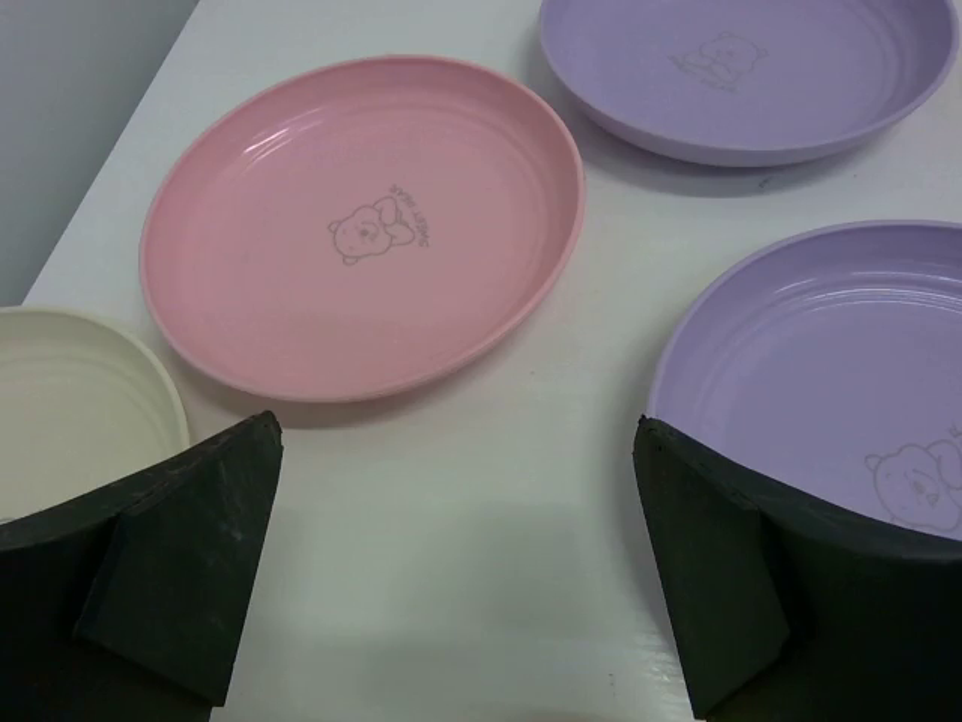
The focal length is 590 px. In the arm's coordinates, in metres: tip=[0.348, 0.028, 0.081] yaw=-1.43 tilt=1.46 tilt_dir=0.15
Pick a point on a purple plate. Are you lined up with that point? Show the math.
Purple plate: pixel (702, 81)
Spot straight below the gripper: (487, 524)
Offset right in the image: about 0.118 m
Offset up in the image: about 0.226 m
Image right, in the arm's axes = (cos(yaw), sin(yaw)) = (cos(-1.43), sin(-1.43)) = (0.140, -0.990)
Image up, in the arm's axes = (-sin(yaw), cos(yaw)) = (0.990, 0.140)
Move = offset right * image right + offset up * image up = 0.118 * (0.140, -0.990) + 0.226 * (0.990, 0.140) = (0.240, -0.085) m
New position = tip + move = (0.348, 0.028) + (0.240, -0.085) = (0.588, -0.057) m
Distance to move = sqrt(0.240^2 + (-0.085)^2) = 0.255 m
Lined up (within 0.02 m)? 0.255 >= 0.02, so no
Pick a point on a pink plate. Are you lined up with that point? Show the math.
Pink plate: pixel (363, 226)
Spot straight below the gripper: (487, 524)
Offset right in the image: about -0.057 m
Offset up in the image: about 0.142 m
Image right, in the arm's axes = (cos(yaw), sin(yaw)) = (cos(-1.43), sin(-1.43)) = (0.140, -0.990)
Image up, in the arm's axes = (-sin(yaw), cos(yaw)) = (0.990, 0.140)
Move = offset right * image right + offset up * image up = -0.057 * (0.140, -0.990) + 0.142 * (0.990, 0.140) = (0.133, 0.076) m
New position = tip + move = (0.348, 0.028) + (0.133, 0.076) = (0.481, 0.104) m
Distance to move = sqrt(0.133^2 + 0.076^2) = 0.153 m
Lined up (within 0.02 m)? 0.153 >= 0.02, so no
